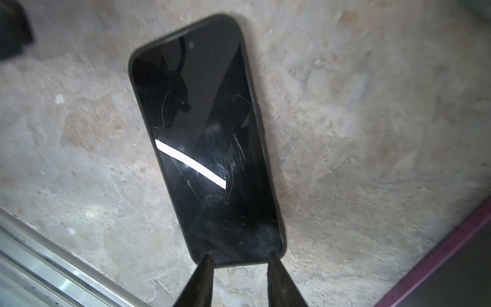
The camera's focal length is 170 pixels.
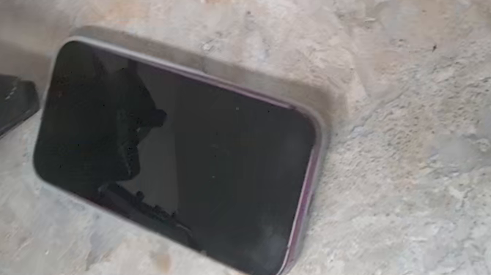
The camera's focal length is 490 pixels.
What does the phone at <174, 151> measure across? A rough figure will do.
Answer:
Around 7 centimeters.
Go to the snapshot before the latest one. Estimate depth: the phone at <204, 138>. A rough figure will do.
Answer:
Around 11 centimeters.
